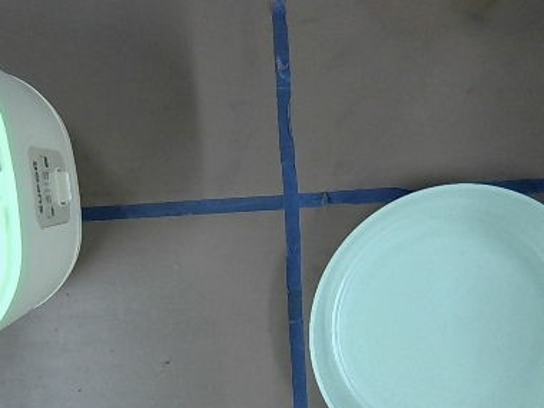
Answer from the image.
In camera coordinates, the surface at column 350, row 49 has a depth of 46.0 cm.
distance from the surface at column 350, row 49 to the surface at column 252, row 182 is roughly 11.1 cm
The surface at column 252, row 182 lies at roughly 46.3 cm from the camera.
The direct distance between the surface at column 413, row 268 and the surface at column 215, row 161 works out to 15.5 cm.
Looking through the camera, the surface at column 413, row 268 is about 45.9 cm away.
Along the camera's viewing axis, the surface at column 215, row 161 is 46.2 cm out.
